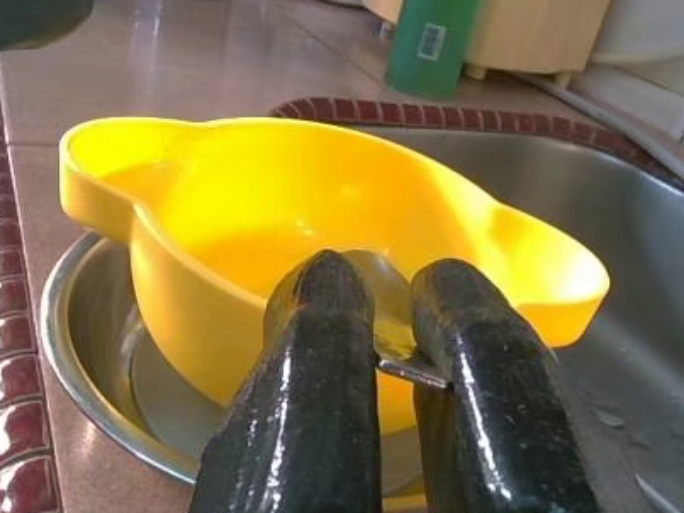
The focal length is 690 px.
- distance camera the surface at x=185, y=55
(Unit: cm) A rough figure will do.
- 52 cm
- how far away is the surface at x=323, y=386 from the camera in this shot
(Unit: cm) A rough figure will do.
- 7 cm
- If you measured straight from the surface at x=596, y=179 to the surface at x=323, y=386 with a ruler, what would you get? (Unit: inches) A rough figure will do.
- 22 in
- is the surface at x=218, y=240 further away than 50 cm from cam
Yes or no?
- no
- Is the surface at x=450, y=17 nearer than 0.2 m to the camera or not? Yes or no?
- no
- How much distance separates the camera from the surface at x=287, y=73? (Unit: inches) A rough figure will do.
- 21 in
